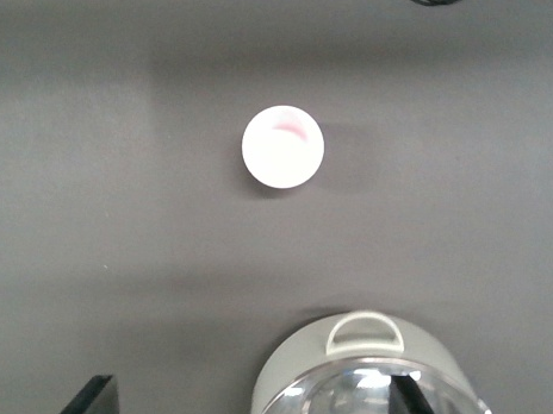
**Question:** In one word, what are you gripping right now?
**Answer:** Nothing

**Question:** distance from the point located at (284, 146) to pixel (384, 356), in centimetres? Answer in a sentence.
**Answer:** distance from the point located at (284, 146) to pixel (384, 356) is roughly 24.3 cm

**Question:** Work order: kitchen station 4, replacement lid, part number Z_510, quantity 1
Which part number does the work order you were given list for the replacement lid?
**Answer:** Z_510

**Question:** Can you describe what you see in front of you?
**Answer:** I see a plain grey surface with a small, round, white cup-like object on it, pinkish on part of its inside. At the bottom is part of a larger pale rounded object with a loop on its rim and a shiny, clear-looking top. Dark gripper fingers show at the bottom edge, and a bit of something black is at the top edge.

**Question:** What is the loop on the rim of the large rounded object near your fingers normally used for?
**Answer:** Holding or lifting it

